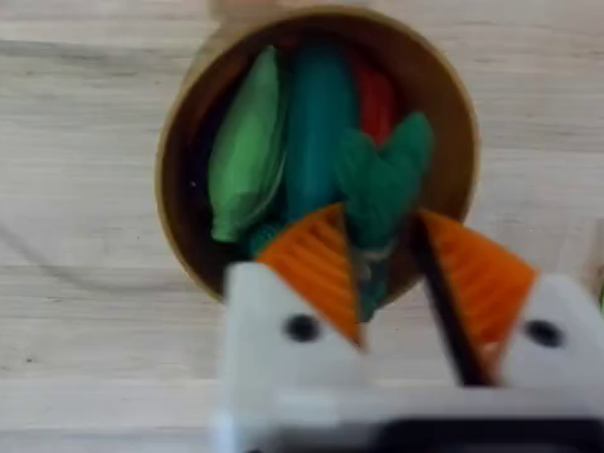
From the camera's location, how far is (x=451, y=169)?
0.738 feet

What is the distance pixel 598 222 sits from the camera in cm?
34.5

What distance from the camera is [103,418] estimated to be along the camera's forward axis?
1.058 ft

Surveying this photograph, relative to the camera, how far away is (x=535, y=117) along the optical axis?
318mm

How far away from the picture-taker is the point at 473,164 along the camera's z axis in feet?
0.698

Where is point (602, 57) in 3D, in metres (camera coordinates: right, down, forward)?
(0.192, -0.109, 0.315)

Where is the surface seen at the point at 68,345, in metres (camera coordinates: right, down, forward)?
(-0.162, 0.083, 0.304)

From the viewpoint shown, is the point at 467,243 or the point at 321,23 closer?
the point at 467,243

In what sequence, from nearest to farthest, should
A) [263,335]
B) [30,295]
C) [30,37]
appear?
1. [263,335]
2. [30,37]
3. [30,295]

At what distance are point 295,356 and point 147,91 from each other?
0.223 metres

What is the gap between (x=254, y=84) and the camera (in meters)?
0.219

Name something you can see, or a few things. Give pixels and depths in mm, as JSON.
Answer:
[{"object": "bucket", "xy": [189, 140], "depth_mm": 238}]

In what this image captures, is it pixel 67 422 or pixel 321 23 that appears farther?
pixel 67 422

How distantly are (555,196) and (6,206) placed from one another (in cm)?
36.7

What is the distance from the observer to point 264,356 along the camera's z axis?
0.106m

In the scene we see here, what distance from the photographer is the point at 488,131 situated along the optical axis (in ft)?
1.036

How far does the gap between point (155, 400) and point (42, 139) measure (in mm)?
197

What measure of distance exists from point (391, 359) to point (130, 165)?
9.14 inches
